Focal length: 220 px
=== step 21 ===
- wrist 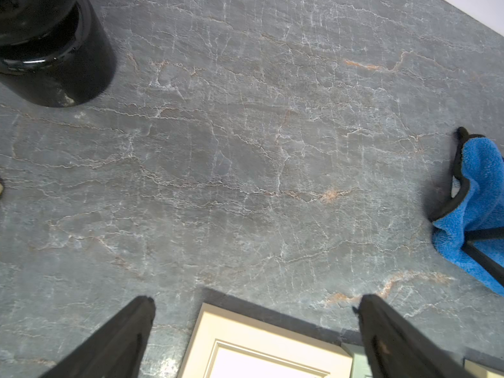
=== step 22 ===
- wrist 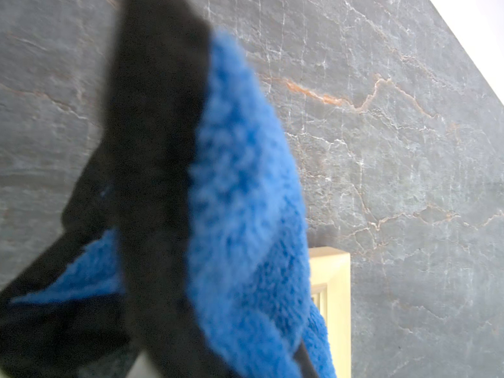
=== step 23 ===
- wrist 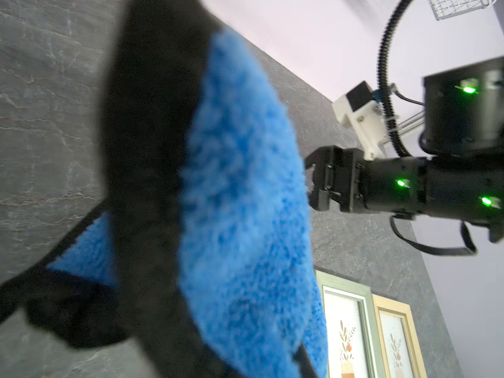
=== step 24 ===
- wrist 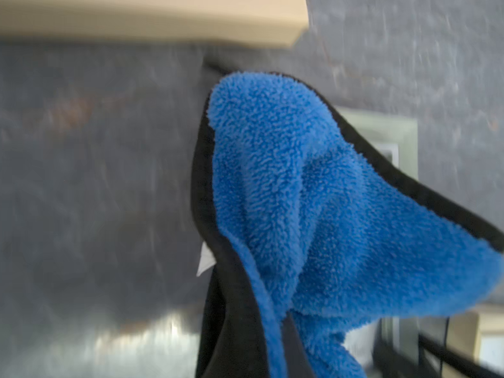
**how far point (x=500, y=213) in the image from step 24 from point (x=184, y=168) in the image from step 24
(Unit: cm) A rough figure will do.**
About 36 cm

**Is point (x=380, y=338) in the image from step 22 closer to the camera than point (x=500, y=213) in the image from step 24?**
Yes

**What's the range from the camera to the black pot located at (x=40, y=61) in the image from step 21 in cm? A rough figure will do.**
About 14 cm

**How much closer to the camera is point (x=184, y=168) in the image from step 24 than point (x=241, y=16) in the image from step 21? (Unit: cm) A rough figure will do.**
14 cm

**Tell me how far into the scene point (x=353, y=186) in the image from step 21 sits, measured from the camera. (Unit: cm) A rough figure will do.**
About 25 cm

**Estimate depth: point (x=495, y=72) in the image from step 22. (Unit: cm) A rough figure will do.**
About 30 cm

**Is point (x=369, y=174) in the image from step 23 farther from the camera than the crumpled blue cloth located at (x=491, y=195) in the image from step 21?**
No

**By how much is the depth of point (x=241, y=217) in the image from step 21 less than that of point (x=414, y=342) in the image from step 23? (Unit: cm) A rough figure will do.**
22 cm

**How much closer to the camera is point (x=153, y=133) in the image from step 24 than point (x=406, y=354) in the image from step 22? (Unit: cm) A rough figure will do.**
9 cm

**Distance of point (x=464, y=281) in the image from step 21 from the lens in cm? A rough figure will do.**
About 27 cm

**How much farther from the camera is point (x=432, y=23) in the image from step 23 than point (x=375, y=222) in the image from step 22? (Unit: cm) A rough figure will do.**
32 cm

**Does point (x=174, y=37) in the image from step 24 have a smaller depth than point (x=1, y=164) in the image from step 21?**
Yes

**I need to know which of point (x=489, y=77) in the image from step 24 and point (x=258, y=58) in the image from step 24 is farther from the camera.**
Point (x=489, y=77) in the image from step 24

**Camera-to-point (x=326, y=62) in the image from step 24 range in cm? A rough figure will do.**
About 15 cm

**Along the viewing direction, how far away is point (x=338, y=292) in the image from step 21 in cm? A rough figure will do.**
About 23 cm

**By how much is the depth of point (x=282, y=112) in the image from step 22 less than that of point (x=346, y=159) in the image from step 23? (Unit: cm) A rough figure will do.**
8 cm

